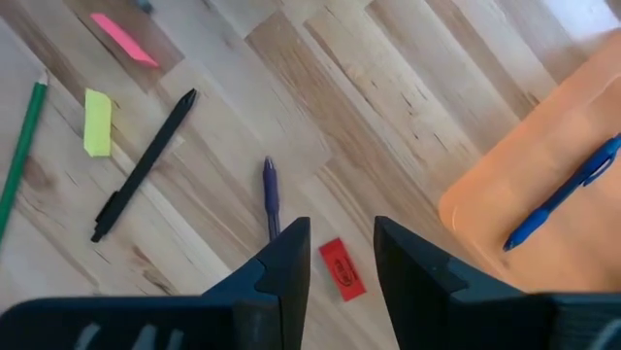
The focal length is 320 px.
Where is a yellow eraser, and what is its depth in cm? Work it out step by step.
Position in the image: (98, 121)
Endpoints: (96, 157), (98, 92)
Span in the image = √((98 − 96)² + (157 − 92)²) = 65 px
Actual span ≈ 5.0 cm
Depth = focal length × actual span ÷ span in the image = 320 × 5.0 ÷ 65 = 24.6 cm
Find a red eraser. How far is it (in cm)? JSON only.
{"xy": [342, 269], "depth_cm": 25.9}
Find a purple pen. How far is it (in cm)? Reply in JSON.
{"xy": [273, 198], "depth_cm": 25.3}
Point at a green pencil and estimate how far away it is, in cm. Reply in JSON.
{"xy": [21, 160], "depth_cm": 24.5}
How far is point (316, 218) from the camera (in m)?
0.262
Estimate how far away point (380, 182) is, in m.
0.263
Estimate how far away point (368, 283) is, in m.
0.267
